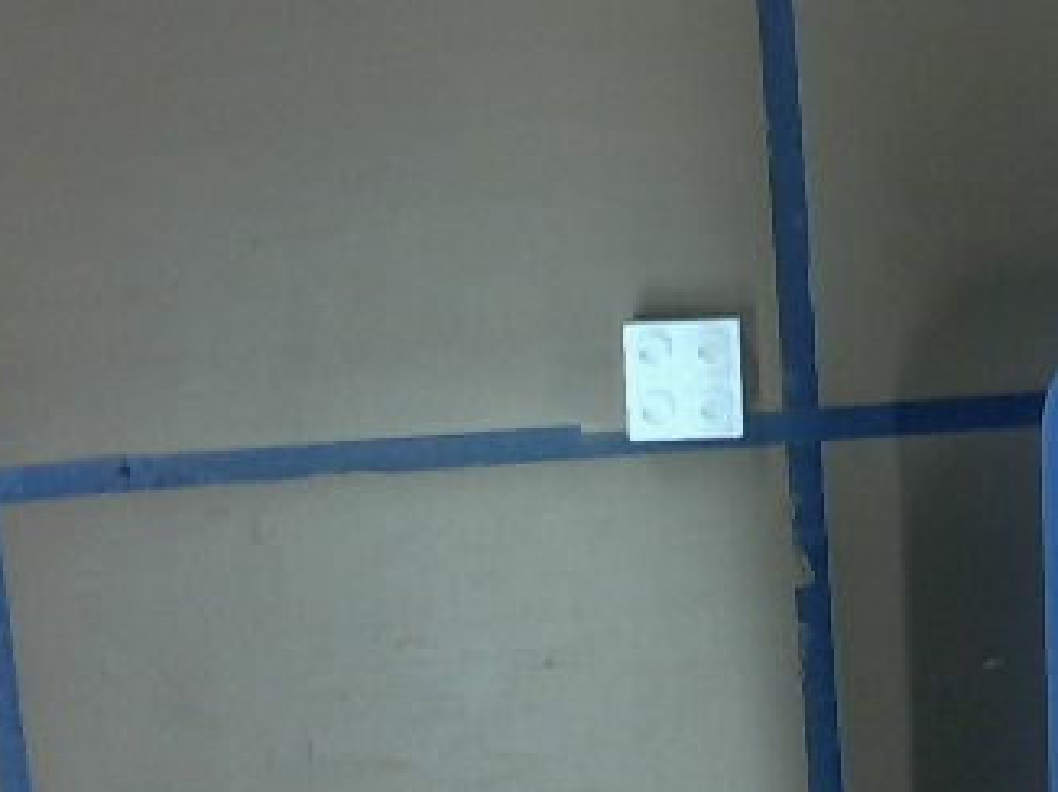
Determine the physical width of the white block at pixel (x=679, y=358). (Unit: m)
0.031
